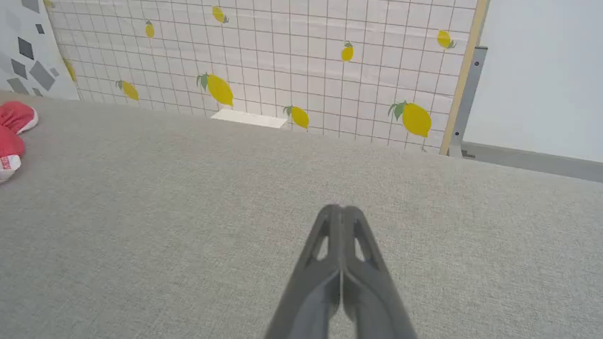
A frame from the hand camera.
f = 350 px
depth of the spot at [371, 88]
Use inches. Maybe 36.3 inches.
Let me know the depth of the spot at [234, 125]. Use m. 0.526 metres from the camera.
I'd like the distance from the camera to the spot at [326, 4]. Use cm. Around 86.2 centimetres.
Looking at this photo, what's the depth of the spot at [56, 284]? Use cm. Close to 27.7 centimetres.
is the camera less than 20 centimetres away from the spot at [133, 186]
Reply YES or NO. NO
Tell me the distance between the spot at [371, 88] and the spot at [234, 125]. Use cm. roughly 50.8 centimetres
